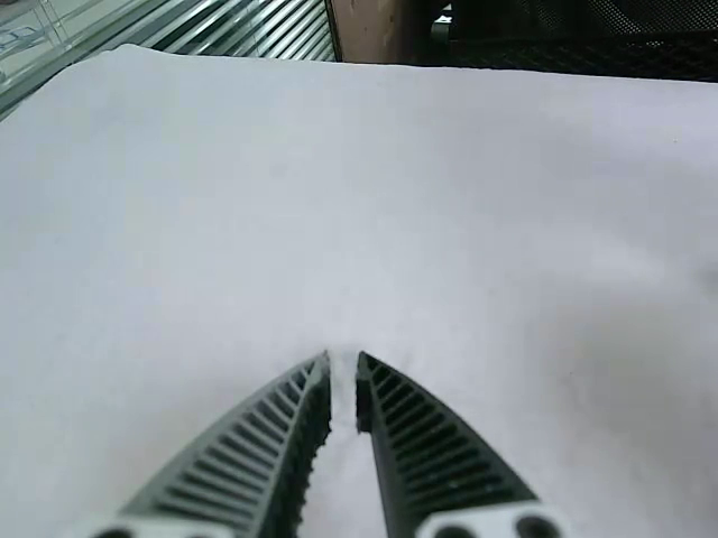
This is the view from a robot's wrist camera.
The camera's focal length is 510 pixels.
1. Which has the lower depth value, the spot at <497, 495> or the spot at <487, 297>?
The spot at <497, 495>.
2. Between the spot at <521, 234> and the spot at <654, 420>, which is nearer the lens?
The spot at <654, 420>.
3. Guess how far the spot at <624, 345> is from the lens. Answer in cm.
Roughly 22.8 centimetres.
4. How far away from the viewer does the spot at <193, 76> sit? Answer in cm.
Roughly 47.2 centimetres.
